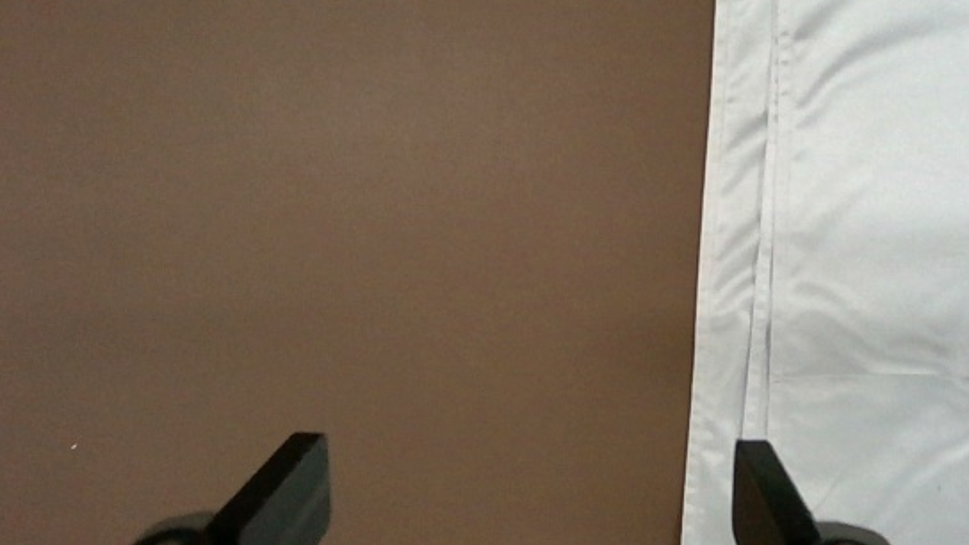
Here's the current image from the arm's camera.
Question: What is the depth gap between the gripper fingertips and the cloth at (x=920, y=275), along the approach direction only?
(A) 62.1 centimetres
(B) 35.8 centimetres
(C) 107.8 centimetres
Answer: B

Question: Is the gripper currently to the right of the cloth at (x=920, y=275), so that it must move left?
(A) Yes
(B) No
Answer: B

